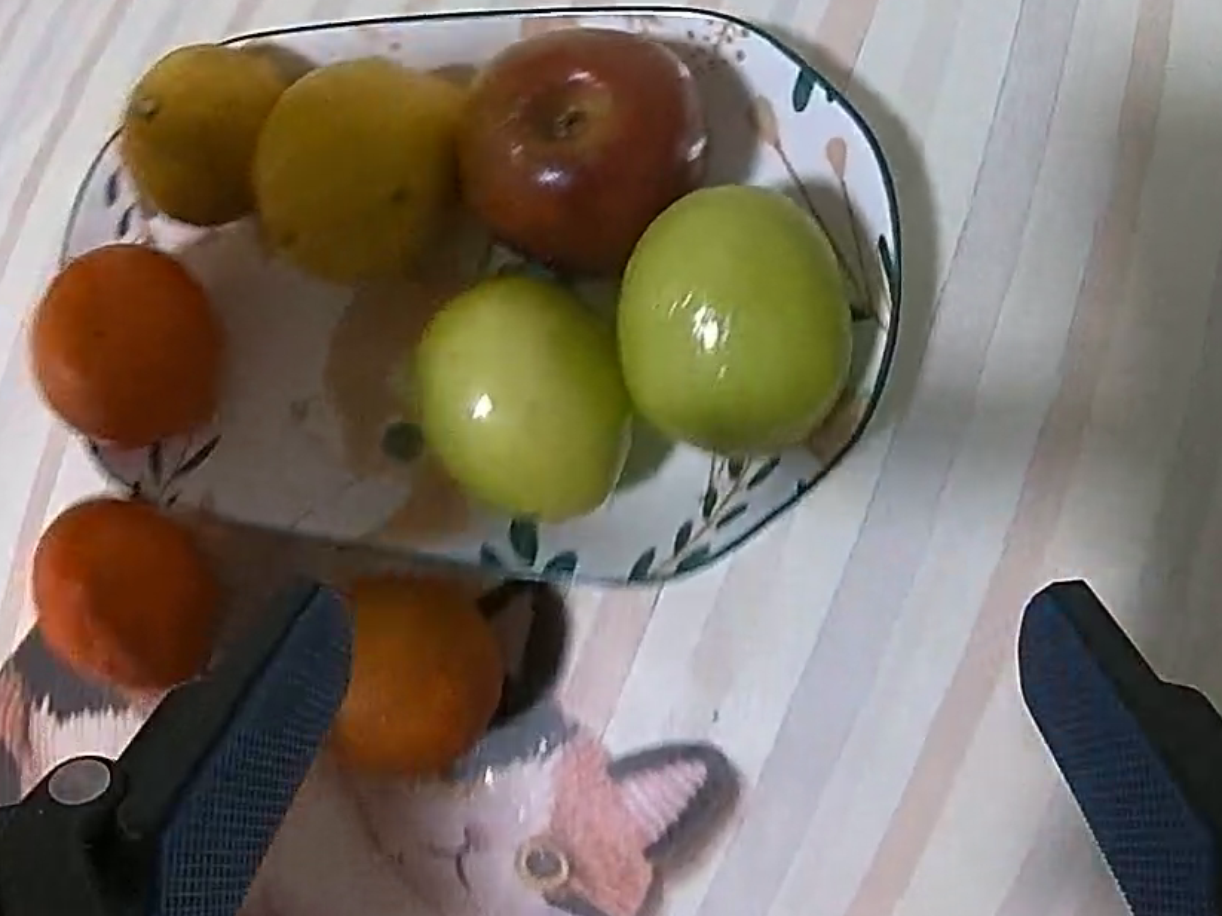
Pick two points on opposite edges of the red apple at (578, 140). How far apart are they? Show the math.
Actual size ≈ 6.2 cm
Edge pixels: (493, 234), (664, 46)
Size in the image = √((664 - 493)² + (234 - 46)²) = 254 px
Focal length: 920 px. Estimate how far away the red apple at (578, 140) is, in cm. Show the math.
Distance from the camera = focal length · actual size / size in the image = 920 · 6.2 / 254 = 22.5 cm
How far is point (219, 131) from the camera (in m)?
0.243
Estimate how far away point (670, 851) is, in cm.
22.7
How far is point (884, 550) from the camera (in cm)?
23.7
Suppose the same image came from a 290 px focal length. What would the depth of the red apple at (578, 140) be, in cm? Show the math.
Distance from the camera = focal length · actual size / size in the image = 290 · 6.2 / 254 = 7.1 cm
